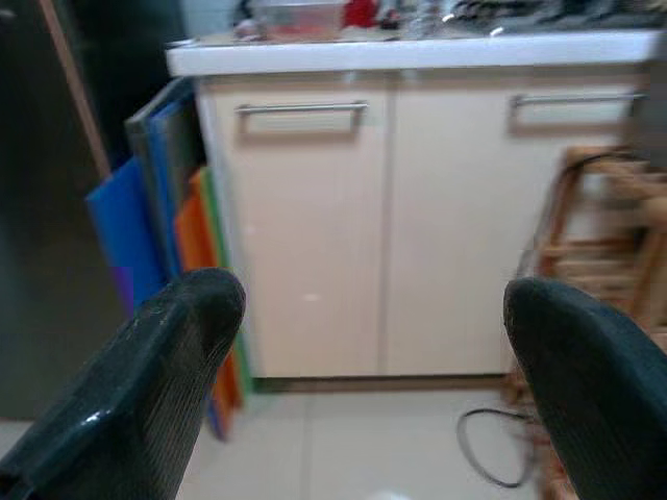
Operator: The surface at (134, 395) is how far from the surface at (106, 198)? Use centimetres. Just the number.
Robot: 62.1
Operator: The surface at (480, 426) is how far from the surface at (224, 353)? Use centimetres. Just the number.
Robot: 100.3
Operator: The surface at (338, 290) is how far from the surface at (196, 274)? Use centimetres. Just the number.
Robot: 79.3
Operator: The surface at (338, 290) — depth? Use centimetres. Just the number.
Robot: 88.1
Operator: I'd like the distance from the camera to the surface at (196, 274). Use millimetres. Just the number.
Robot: 93
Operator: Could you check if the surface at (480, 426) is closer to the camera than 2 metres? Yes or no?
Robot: Yes
